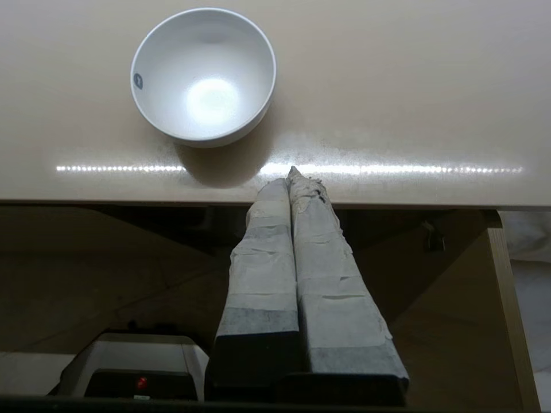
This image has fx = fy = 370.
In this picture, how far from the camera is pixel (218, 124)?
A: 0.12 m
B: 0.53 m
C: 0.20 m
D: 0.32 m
D
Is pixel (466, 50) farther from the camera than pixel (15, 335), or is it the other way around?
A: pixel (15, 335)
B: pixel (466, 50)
A
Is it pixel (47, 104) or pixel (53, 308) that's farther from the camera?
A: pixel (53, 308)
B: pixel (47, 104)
A
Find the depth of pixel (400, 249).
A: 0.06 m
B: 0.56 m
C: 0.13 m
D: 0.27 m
B
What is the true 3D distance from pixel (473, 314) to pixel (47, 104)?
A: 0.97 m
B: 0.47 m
B
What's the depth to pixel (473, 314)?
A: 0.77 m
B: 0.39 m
B
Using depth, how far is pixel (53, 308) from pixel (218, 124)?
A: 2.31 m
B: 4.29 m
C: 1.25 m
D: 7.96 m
C
